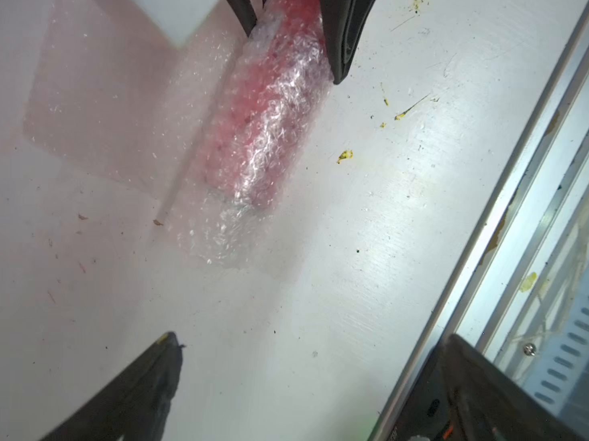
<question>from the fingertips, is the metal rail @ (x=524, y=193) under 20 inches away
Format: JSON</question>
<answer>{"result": true}</answer>
